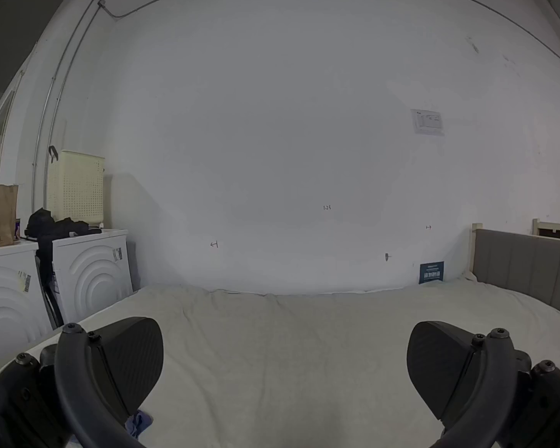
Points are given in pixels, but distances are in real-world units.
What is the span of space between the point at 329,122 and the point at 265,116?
1.194 ft

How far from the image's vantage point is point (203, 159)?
121.7 cm

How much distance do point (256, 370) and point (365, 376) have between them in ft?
0.973

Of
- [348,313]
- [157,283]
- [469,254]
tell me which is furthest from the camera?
[157,283]

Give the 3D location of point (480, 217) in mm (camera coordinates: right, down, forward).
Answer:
(1298, -24, 1032)

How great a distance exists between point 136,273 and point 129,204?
48.9cm

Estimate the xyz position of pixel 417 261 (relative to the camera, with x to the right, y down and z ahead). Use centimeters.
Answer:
(79.8, 22.9, 110.9)

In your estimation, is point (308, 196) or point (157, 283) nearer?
point (308, 196)

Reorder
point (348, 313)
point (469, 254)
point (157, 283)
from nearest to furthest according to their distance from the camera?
point (348, 313), point (469, 254), point (157, 283)

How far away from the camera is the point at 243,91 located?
115.9cm

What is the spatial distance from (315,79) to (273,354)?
137.3 cm

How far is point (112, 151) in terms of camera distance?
1.310 m

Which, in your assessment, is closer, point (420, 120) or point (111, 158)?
point (420, 120)

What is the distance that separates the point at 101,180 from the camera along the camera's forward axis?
1.166 metres

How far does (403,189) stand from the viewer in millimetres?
1095

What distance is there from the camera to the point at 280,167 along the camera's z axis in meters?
1.168

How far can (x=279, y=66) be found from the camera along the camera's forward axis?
44.06 inches

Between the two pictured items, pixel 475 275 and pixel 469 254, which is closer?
pixel 475 275

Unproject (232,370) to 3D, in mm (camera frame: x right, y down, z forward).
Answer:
(-136, 415, 526)

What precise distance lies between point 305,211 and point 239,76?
0.936 metres

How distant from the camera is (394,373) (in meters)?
0.453

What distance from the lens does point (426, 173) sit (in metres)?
1.070

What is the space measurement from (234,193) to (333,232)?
1.934ft
